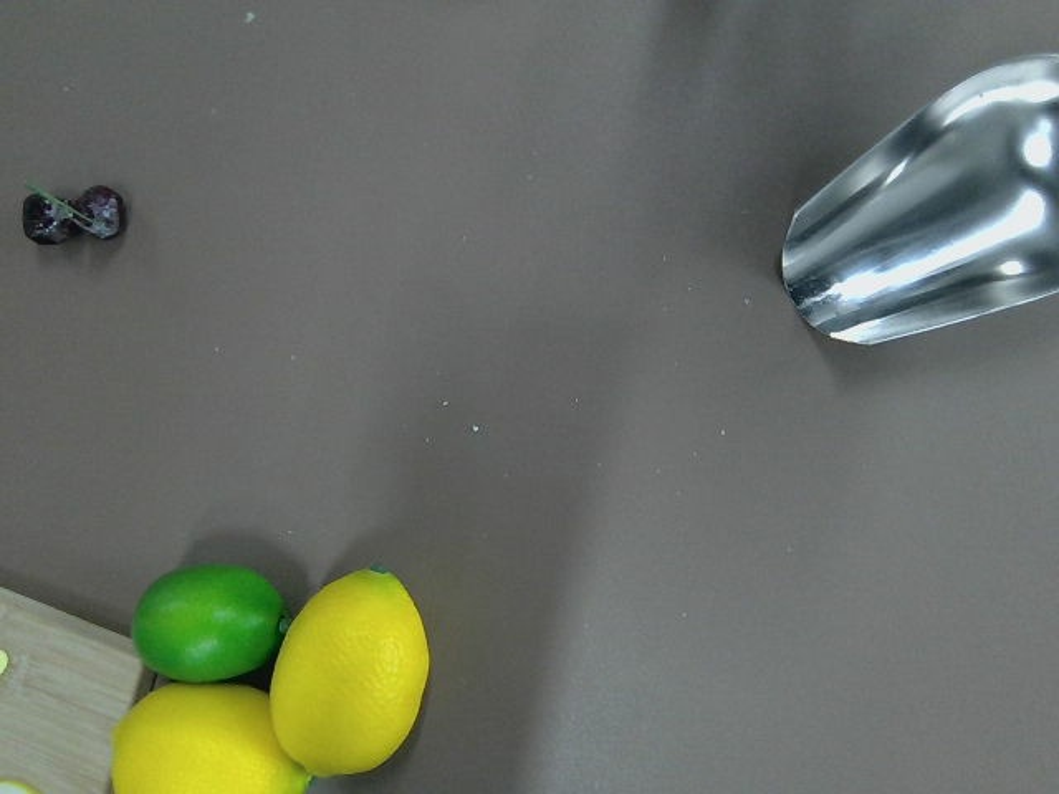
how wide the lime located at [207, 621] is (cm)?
6.6cm

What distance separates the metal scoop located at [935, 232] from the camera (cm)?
33.3cm

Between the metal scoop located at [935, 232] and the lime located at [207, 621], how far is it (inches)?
14.3in

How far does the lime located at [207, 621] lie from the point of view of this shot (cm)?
34.1cm

